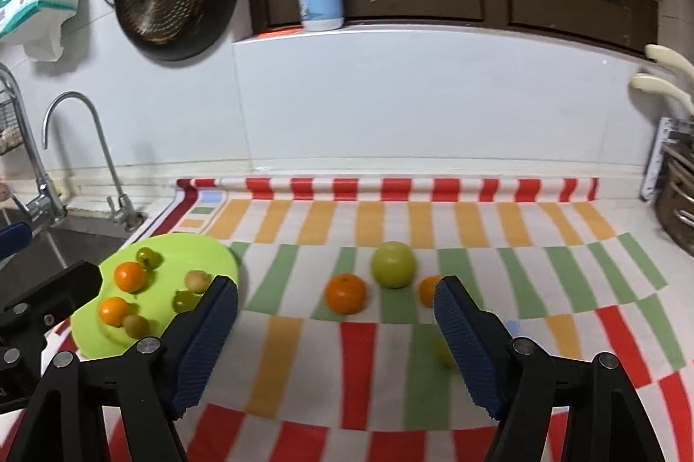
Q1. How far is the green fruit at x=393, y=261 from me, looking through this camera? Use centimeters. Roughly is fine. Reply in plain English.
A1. The green fruit at x=393, y=261 is at a depth of 32 centimeters.

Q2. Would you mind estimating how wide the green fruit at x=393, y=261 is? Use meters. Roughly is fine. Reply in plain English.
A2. To fit around the green fruit at x=393, y=261, the fingers should spread 0.05 meters.

